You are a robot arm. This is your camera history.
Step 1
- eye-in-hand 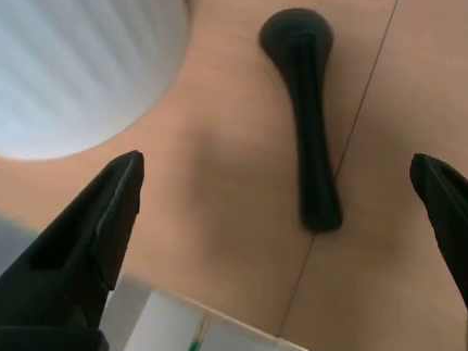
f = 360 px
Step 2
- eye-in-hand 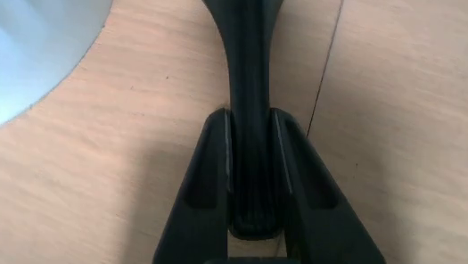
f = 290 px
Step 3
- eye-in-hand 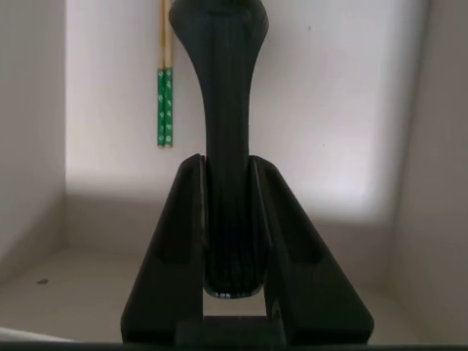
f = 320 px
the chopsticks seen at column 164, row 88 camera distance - 304 mm
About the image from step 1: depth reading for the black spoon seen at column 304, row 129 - 216 mm
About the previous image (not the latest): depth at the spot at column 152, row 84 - 151 mm
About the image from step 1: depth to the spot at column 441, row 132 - 216 mm
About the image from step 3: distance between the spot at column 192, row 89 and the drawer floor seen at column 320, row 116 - 125 mm
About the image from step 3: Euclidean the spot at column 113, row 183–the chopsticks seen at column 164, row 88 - 113 mm
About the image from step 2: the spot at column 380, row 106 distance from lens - 146 mm
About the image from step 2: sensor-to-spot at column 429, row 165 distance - 134 mm
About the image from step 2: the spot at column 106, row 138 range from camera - 140 mm
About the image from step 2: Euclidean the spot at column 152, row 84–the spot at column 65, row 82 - 46 mm
